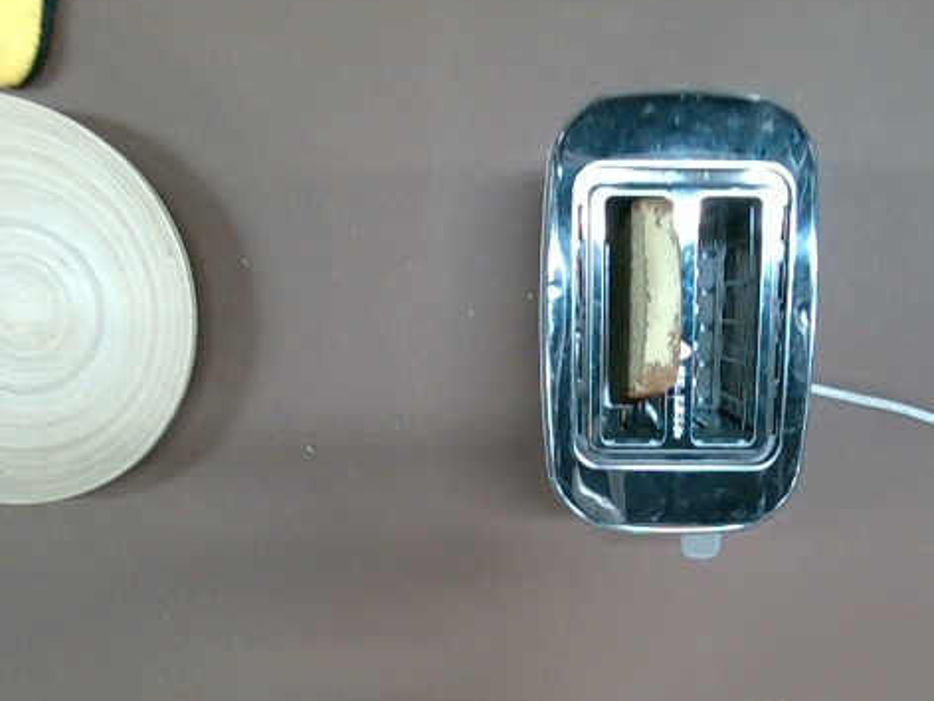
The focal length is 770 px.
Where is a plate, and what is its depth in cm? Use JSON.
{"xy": [66, 296], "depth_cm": 58.8}
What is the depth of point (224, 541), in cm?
63.7
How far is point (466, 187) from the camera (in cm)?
58.9
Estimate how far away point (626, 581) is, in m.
0.642
